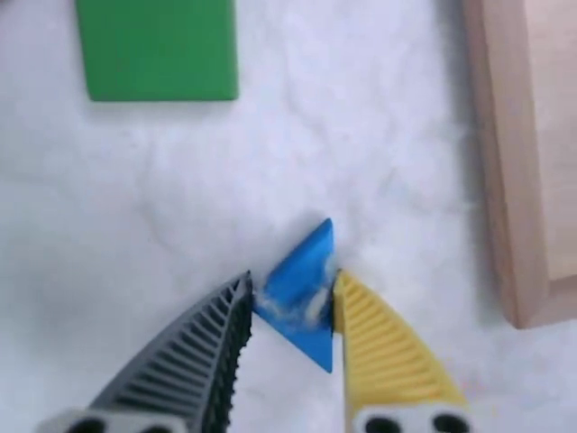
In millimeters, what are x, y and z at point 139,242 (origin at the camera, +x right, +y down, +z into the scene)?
(-43, 7, 119)

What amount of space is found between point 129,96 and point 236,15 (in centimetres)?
3.3

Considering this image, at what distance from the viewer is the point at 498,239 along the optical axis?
11.4 centimetres

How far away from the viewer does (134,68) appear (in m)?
0.097

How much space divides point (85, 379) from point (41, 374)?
0.56 inches

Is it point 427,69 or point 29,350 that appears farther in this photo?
point 29,350

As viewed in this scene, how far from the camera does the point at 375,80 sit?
0.348 feet

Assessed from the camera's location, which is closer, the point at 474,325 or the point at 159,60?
the point at 159,60

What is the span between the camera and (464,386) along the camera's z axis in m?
0.132

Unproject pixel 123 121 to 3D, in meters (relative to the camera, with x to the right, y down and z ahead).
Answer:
(-0.044, -0.026, 0.109)

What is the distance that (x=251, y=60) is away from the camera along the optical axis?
0.105 m

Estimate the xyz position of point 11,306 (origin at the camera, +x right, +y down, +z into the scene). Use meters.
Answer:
(-0.084, 0.027, 0.124)

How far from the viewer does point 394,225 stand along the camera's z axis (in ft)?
0.385

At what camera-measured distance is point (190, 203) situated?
0.378 feet

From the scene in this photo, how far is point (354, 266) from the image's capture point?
4.76 inches

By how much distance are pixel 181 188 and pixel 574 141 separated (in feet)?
0.352

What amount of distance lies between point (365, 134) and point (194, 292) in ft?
0.223

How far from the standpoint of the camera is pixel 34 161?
0.112 metres

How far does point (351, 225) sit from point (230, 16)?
0.062 metres

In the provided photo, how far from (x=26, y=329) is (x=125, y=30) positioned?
0.095 meters
